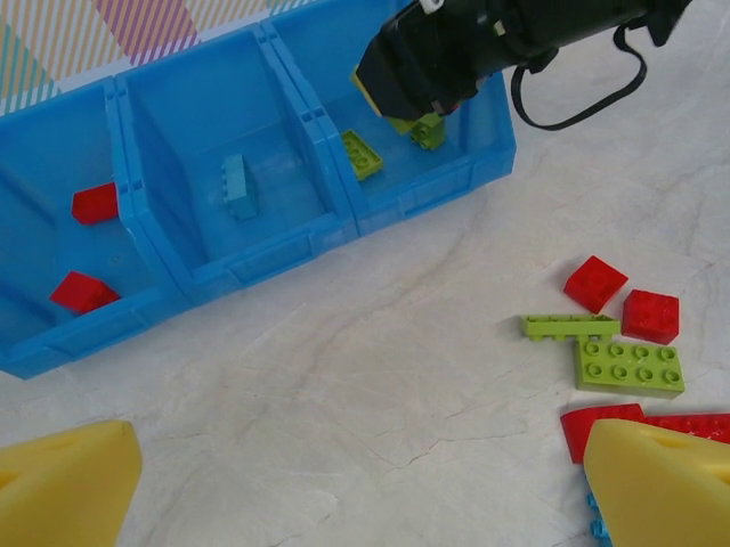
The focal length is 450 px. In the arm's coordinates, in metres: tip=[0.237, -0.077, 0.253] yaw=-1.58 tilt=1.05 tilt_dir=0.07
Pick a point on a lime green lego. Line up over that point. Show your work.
Lime green lego: pixel (634, 369)
Spot straight below the gripper: (411, 532)
Error right in the image ≈ 0.161 m
Error up in the image ≈ 0.092 m
Image right, in the arm's axes = (cos(yaw), sin(yaw)) = (cos(-1.58), sin(-1.58)) = (-0.009, -1.000)
Image up, in the arm's axes = (-sin(yaw), cos(yaw)) = (1.000, -0.009)
Move = error right * image right + error up * image up = 0.161 * (-0.009, -1.000) + 0.092 * (1.000, -0.009) = (0.091, -0.162) m
Target = tip + move = (0.237, -0.077) + (0.091, -0.162) = (0.328, -0.239) m
Distance to move = sqrt(0.091^2 + (-0.162)^2) = 0.186 m
Already lined up (within 0.02 m)? 0.186 >= 0.02, so no
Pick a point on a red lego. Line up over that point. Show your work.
Red lego: pixel (597, 282)
Spot straight below the gripper: (411, 532)
Error right in the image ≈ 0.155 m
Error up in the image ≈ 0.162 m
Image right, in the arm's axes = (cos(yaw), sin(yaw)) = (cos(-1.58), sin(-1.58)) = (-0.009, -1.000)
Image up, in the arm's axes = (-sin(yaw), cos(yaw)) = (1.000, -0.009)
Move = error right * image right + error up * image up = 0.155 * (-0.009, -1.000) + 0.162 * (1.000, -0.009) = (0.161, -0.156) m
Target = tip + move = (0.237, -0.077) + (0.161, -0.156) = (0.398, -0.233) m
Distance to move = sqrt(0.161^2 + (-0.156)^2) = 0.224 m
Already lined up (within 0.02 m)? 0.224 >= 0.02, so no
